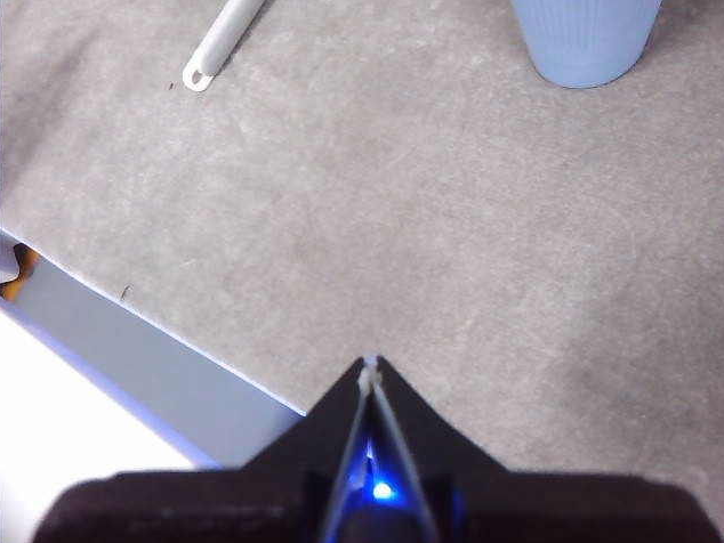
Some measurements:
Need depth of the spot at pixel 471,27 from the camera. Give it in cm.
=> 30.0
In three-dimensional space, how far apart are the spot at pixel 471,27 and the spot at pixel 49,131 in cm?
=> 34.2
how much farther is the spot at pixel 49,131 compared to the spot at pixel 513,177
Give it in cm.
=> 16.2
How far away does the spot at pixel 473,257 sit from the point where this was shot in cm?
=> 25.9
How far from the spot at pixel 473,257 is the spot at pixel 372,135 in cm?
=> 9.9
